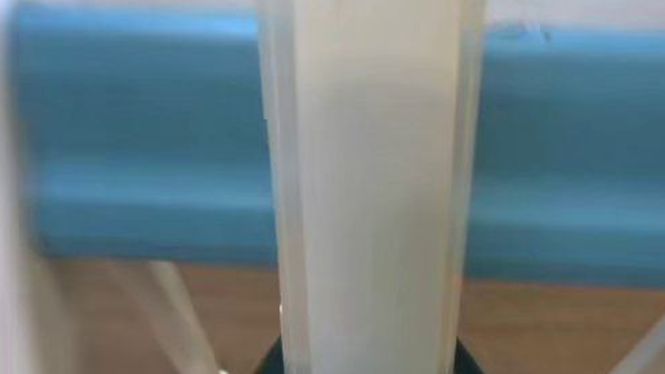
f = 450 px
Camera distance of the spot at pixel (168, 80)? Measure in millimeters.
Approx. 120 millimeters
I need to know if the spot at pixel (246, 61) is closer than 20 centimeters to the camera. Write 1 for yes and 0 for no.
1
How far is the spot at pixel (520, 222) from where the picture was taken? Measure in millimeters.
Approx. 122 millimeters
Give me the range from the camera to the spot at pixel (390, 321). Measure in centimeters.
Approx. 5.5 centimeters
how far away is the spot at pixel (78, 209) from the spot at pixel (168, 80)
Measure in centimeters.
Approx. 4.9 centimeters
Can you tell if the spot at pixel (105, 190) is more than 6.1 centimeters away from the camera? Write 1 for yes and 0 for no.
1
